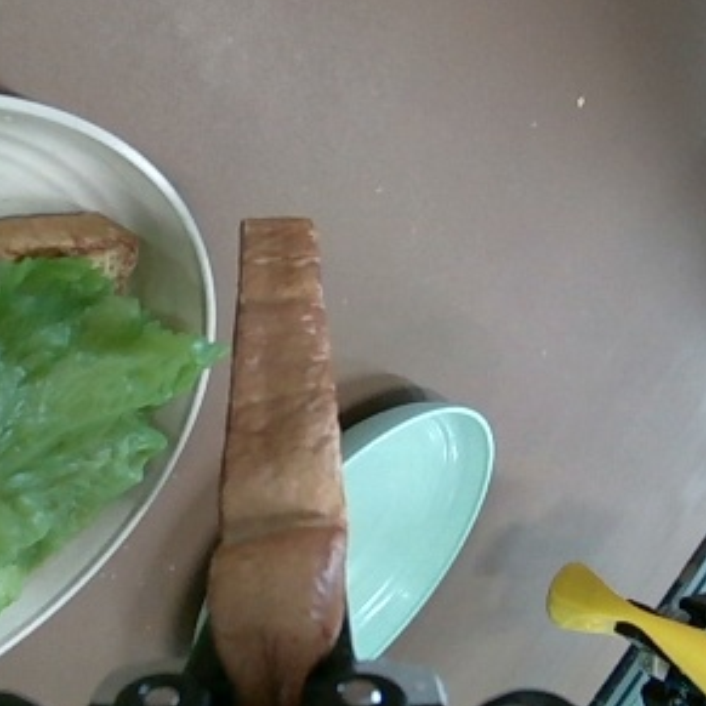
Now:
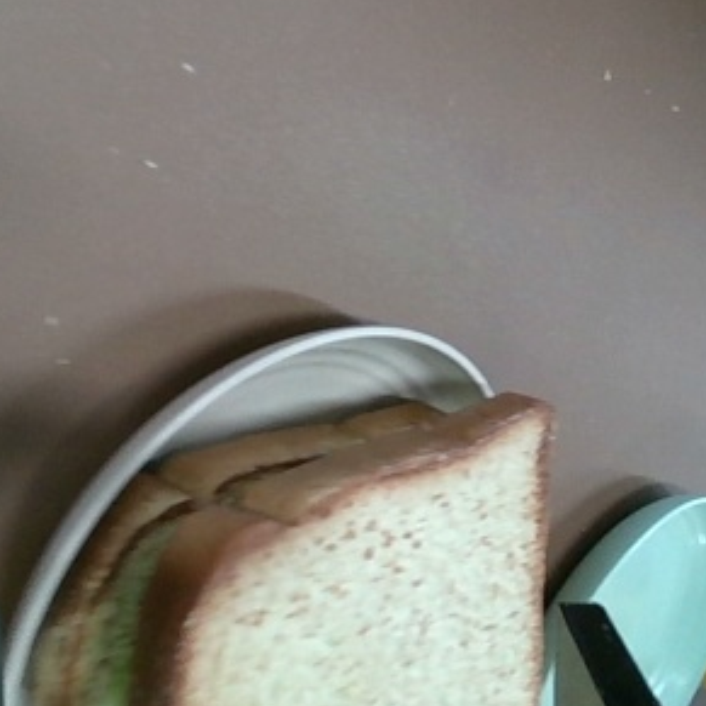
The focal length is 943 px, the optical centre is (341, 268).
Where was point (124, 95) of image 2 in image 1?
out of view
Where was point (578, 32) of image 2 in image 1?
out of view
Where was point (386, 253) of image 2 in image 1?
[86, 28]
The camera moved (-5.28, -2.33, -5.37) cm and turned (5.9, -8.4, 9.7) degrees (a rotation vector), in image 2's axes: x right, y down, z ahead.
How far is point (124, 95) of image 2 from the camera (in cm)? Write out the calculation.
In image 1: out of view, so can't triangulate
Estimated depth: about 23.3 cm
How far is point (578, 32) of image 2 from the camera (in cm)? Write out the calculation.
In image 1: out of view, so can't triangulate
Estimated depth: about 34.6 cm
